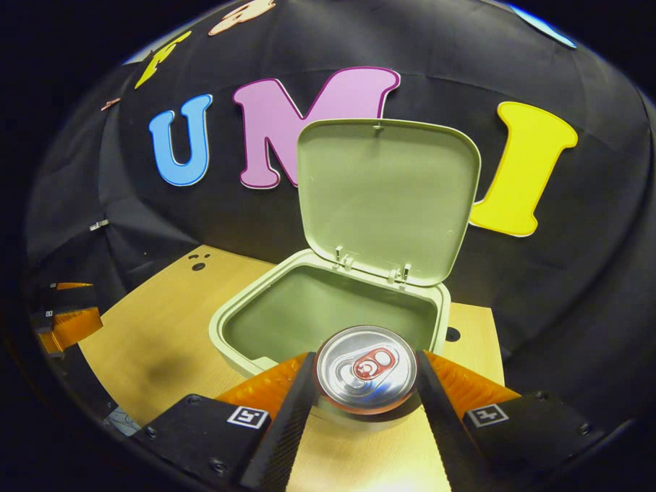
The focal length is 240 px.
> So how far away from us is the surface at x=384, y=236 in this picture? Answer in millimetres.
246
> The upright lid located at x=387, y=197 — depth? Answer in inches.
8.6
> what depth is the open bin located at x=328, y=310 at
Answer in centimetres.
37.1
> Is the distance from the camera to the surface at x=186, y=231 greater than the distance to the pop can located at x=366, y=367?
Yes.
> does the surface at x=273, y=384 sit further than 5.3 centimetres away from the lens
Yes.
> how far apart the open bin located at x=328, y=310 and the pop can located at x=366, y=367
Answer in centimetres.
26.4
